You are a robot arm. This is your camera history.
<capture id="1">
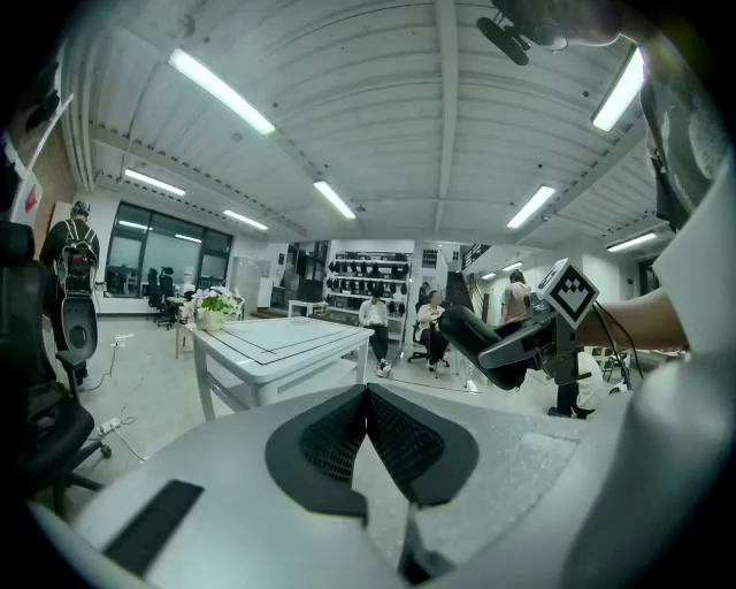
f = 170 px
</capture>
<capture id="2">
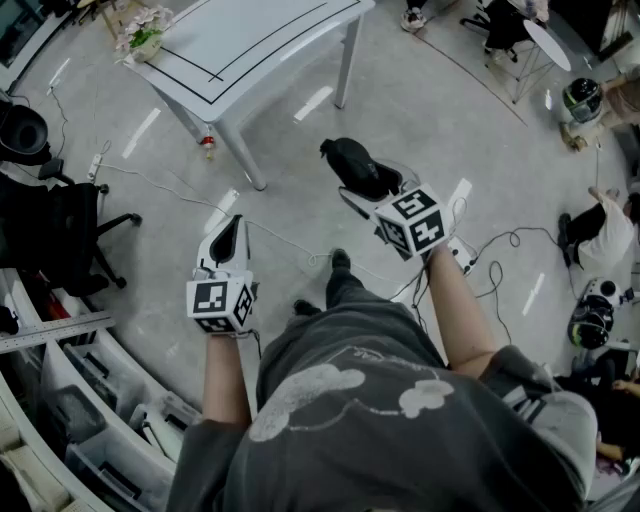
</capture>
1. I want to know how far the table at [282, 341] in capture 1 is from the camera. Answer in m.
0.63
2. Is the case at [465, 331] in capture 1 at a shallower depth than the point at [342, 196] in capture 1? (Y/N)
Y.
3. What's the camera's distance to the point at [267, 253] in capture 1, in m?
5.30
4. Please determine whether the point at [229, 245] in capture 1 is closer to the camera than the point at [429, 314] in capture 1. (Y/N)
N.
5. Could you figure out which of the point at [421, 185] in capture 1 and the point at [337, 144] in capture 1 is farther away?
point at [421, 185] in capture 1
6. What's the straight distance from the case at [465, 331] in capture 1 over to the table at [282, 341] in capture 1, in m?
0.64
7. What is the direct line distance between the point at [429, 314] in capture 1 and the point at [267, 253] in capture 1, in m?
5.36
